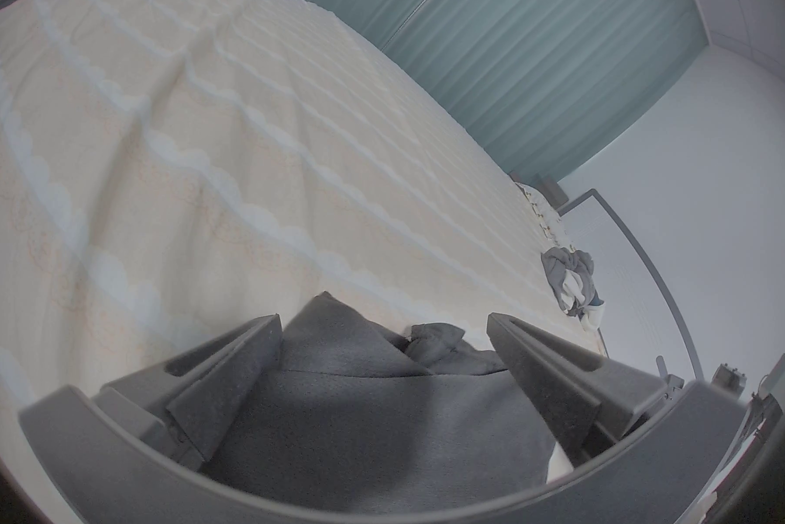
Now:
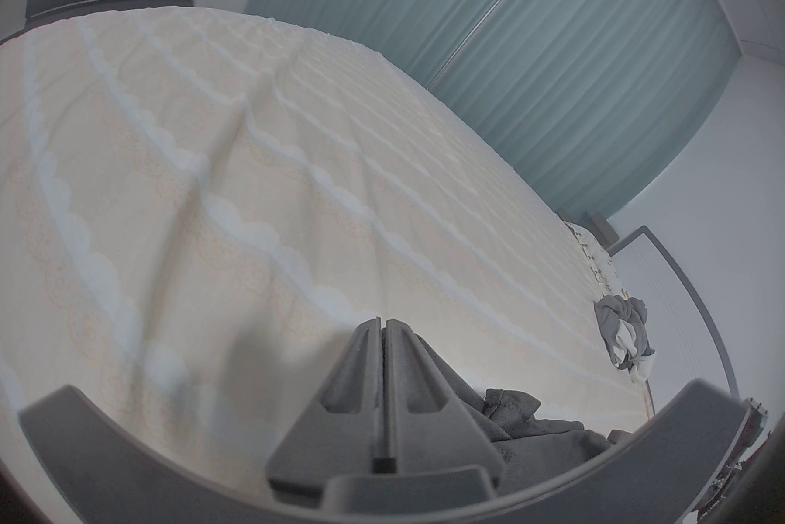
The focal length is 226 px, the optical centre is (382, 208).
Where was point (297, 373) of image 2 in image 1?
[223, 275]
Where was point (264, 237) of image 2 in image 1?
[197, 162]
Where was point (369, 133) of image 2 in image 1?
[308, 83]
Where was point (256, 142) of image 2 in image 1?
[195, 87]
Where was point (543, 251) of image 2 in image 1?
[488, 202]
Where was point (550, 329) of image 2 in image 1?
[491, 268]
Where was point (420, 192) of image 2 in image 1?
[356, 135]
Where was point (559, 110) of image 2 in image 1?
[514, 75]
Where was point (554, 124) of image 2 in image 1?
[508, 89]
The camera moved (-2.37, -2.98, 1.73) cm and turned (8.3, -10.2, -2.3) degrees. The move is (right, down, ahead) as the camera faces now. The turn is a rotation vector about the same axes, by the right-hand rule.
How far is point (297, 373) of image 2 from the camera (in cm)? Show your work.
In image 1: (223, 275)
Lens distortion: too large to triangulate
Depth ≈ 8.4 cm
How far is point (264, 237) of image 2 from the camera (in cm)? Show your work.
In image 1: (197, 162)
Lens distortion: too large to triangulate
Depth ≈ 11.7 cm
